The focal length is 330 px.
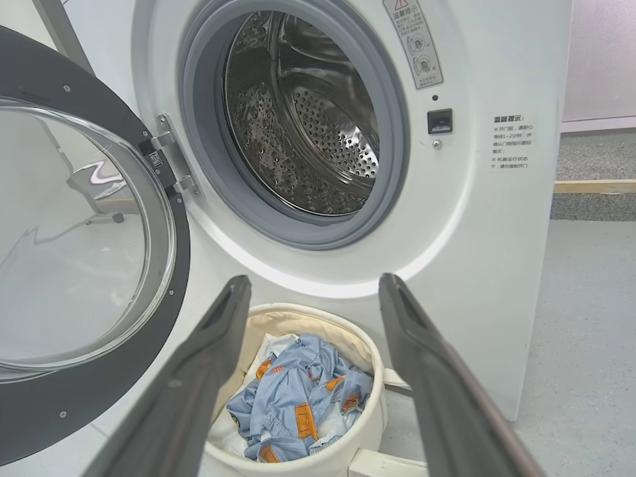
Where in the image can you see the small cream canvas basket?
[371,360]

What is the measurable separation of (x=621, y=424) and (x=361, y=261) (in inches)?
18.19

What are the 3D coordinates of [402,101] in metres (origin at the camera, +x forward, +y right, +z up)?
(0.320, 0.082, 0.135)

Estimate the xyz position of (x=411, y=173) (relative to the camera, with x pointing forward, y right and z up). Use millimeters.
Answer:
(358, 100, 70)

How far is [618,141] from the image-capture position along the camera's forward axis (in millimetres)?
948

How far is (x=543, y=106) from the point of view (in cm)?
25.4

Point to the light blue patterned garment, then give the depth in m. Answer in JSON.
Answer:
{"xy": [296, 397], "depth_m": 0.421}

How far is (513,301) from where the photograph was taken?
0.364 meters

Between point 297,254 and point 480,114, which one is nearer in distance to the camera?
point 480,114

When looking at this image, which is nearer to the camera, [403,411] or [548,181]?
[548,181]

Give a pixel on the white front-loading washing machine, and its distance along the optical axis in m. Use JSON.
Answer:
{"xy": [488, 265], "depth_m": 0.354}

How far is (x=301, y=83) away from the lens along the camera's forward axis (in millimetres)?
690

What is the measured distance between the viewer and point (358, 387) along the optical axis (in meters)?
0.412

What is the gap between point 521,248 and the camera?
1.069 feet

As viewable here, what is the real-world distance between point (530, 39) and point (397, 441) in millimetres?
555

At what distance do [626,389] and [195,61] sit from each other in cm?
81.0

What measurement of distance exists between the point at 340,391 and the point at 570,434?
0.364 metres

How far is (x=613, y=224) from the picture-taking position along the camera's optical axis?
33.04 inches

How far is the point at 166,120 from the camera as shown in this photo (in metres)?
0.488

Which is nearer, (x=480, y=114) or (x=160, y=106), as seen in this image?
(x=480, y=114)
